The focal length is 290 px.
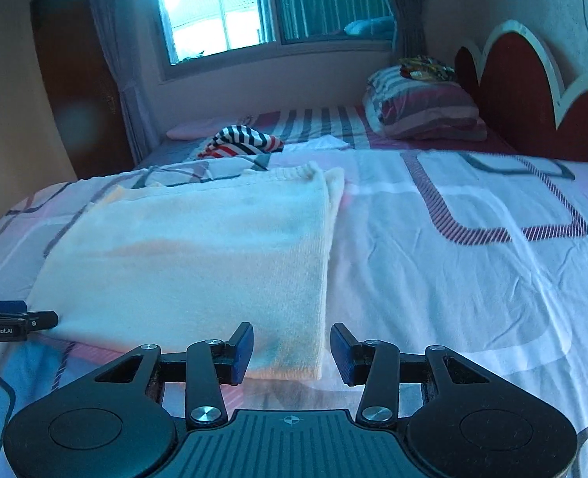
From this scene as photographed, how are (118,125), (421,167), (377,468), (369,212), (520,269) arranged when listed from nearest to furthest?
(377,468) < (520,269) < (369,212) < (421,167) < (118,125)

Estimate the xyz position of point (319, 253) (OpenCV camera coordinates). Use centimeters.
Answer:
(2.1, 1.2, 25.0)

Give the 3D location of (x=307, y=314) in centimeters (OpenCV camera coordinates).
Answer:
(1.0, 5.3, 20.2)

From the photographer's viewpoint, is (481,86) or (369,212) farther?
(481,86)

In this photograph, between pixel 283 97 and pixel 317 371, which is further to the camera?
pixel 283 97

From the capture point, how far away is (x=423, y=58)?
1232 mm

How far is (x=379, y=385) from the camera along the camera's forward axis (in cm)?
6.6

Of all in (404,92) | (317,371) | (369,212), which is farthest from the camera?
(404,92)

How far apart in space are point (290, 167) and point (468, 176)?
24.6 centimetres

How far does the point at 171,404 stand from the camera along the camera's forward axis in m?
0.145

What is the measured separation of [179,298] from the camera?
22.8 cm

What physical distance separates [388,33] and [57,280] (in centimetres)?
216.4

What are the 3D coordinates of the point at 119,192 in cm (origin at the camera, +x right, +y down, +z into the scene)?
(-29.1, -8.3, 42.3)

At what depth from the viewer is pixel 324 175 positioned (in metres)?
0.352

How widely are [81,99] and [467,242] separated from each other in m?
2.645

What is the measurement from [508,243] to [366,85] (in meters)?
1.718

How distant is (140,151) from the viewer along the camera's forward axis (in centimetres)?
184.5

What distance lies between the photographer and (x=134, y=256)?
11.10 inches

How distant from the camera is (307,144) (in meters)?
1.110

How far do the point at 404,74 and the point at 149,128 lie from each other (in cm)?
167.8

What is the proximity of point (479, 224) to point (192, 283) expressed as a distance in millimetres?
291

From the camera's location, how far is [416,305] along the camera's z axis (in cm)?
19.9
